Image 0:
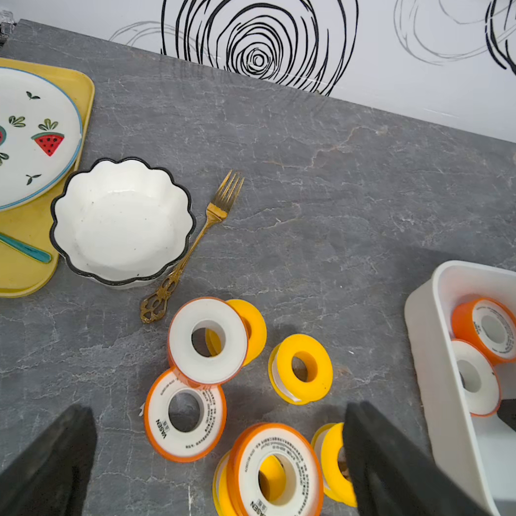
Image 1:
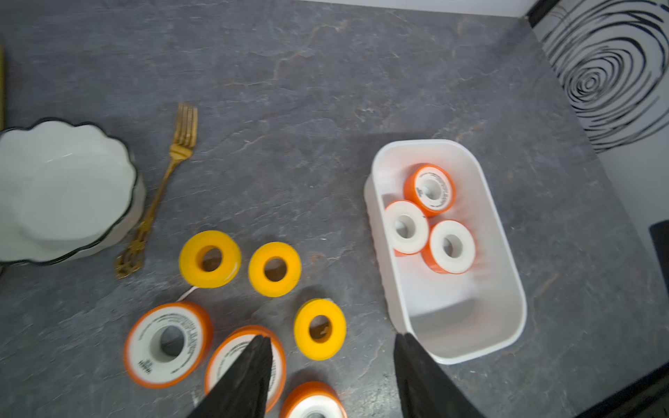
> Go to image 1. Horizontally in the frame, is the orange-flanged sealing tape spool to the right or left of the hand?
Left
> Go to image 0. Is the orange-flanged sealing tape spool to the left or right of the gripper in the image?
Right
